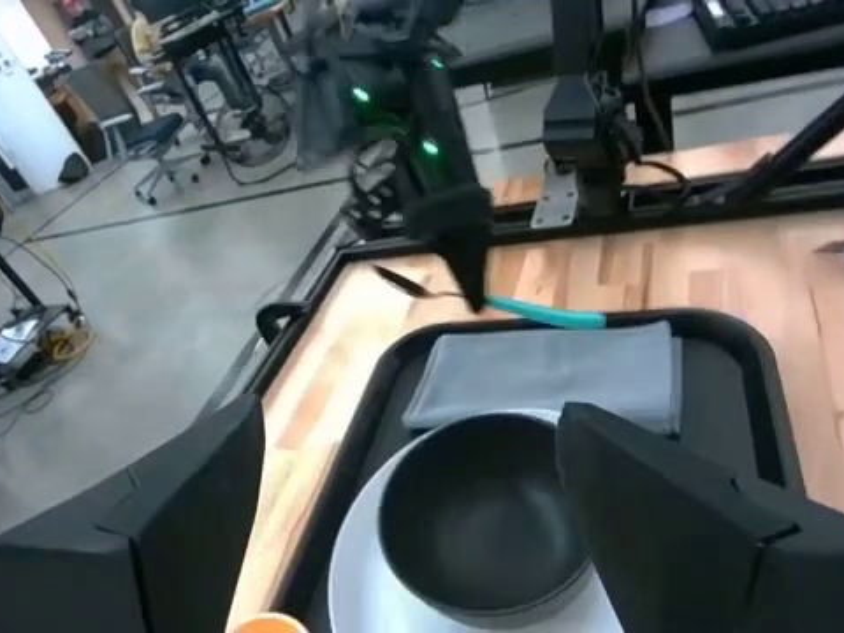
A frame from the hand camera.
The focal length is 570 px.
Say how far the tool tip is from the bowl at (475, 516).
35.5 centimeters.
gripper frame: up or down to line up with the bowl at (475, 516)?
Down.
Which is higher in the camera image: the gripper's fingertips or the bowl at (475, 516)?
The gripper's fingertips.
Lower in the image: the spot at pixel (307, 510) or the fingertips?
The spot at pixel (307, 510).
